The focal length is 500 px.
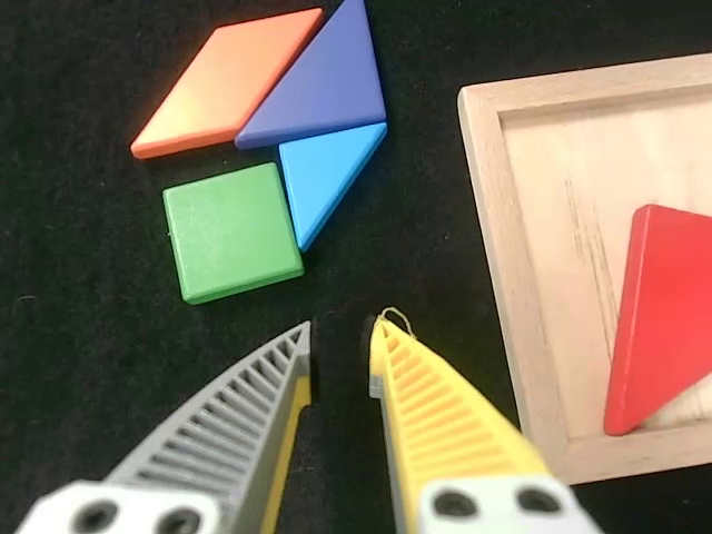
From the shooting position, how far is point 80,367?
0.146m

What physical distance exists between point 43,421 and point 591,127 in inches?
7.29

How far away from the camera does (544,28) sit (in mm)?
168

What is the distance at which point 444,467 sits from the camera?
82mm

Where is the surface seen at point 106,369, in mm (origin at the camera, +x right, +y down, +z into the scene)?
(-68, 31, 146)

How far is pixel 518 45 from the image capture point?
16.6 centimetres

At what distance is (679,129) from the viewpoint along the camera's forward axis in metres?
0.161

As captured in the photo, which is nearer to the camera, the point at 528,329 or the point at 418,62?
the point at 528,329

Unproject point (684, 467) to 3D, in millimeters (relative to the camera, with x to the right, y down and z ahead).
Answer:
(97, 59, 144)

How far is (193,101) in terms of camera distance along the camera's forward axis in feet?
0.505

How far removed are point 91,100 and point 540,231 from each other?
5.76 inches

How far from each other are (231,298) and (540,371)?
3.57 inches

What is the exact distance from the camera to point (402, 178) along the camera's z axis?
0.158 meters

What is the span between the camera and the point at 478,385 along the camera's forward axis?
0.482 ft

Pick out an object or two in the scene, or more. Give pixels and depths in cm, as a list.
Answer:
- orange parallelogram (227, 81): 15.5 cm
- dark blue triangle (328, 83): 15.4 cm
- green square (231, 230): 14.4 cm
- light blue triangle (326, 177): 14.8 cm

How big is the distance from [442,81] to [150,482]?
14.0cm
